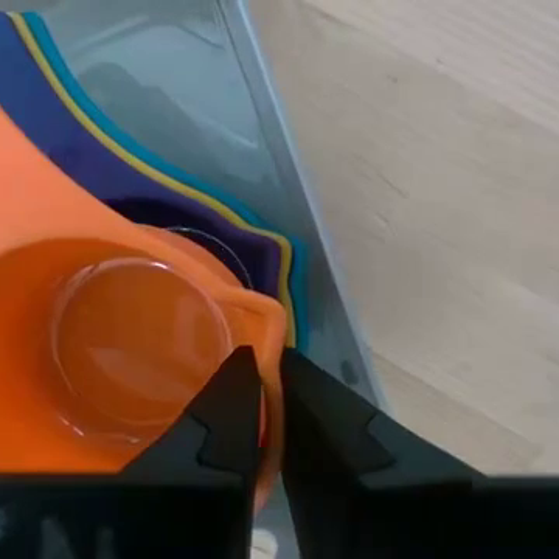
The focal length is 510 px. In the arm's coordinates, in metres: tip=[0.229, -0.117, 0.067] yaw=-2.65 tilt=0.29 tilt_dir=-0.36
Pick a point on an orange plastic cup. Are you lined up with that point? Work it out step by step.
Orange plastic cup: at (39, 303)
Where the gripper would land: (290, 299)
Error right in the image ≈ -0.057 m
Error up in the image ≈ 0.010 m
Image right, in the arm's axes = (cos(yaw), sin(yaw)) = (cos(-2.65), sin(-2.65)) = (-0.882, -0.472)
Image up, in the arm's axes = (-sin(yaw), cos(yaw)) = (0.472, -0.882)
Move = error right × image right + error up × image up = -0.057 × (-0.882, -0.472) + 0.010 × (0.472, -0.882) = (0.055, 0.018) m
Goal = tip + move = (0.229, -0.117) + (0.055, 0.018) = (0.284, -0.099) m
Length of the move = √(0.055² + 0.018²) = 0.058 m
Lined up (within 0.02 m)? 0.058 ≥ 0.02, so no
